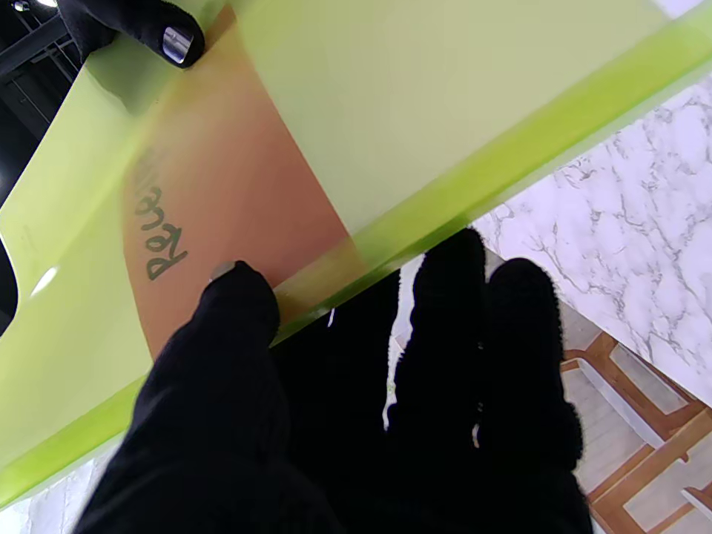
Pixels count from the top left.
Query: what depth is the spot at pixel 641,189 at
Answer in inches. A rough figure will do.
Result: Approx. 12 inches.
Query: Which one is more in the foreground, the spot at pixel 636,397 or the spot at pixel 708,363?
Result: The spot at pixel 708,363.
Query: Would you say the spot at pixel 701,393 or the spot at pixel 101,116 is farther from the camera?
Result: The spot at pixel 701,393.
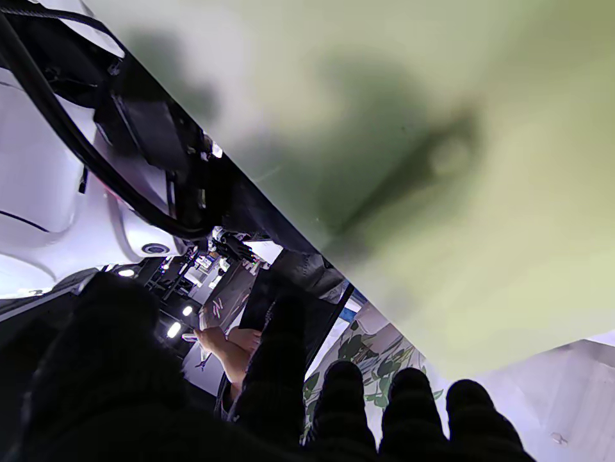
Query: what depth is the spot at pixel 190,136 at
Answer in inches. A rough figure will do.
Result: Approx. 6 inches.
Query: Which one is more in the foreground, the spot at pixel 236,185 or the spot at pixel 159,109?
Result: The spot at pixel 159,109.
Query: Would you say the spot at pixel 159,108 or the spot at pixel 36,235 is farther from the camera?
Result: The spot at pixel 36,235.
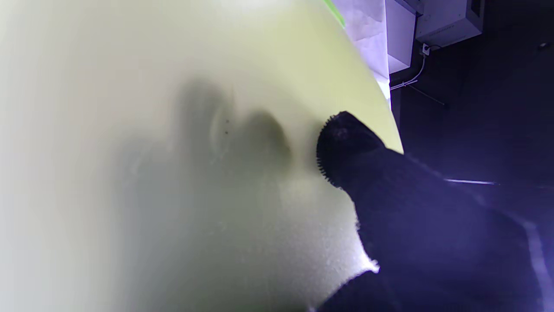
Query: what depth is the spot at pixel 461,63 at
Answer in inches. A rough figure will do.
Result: Approx. 84 inches.
